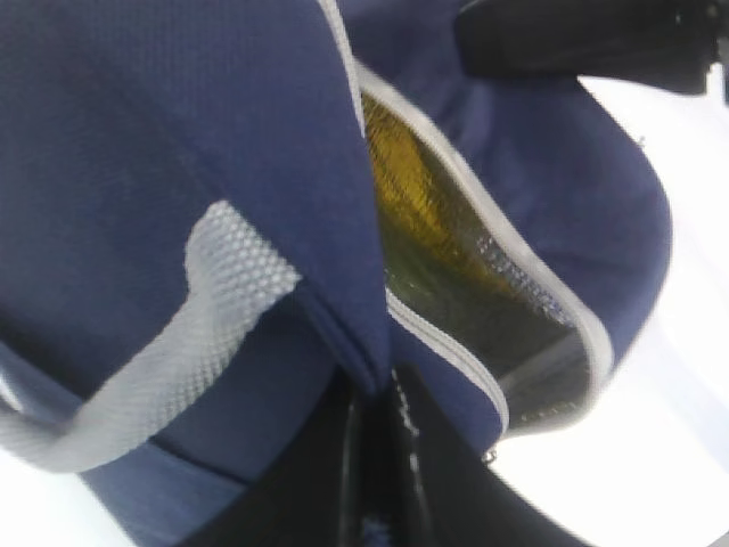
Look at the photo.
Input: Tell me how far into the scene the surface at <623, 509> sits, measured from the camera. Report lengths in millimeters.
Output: 291
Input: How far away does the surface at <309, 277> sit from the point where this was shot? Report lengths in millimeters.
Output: 90
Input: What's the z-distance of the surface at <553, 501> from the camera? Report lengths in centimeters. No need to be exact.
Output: 28
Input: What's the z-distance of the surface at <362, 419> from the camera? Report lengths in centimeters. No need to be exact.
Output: 10
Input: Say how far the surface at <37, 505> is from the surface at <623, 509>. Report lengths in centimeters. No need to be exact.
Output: 27
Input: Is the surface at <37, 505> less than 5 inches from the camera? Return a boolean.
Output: False
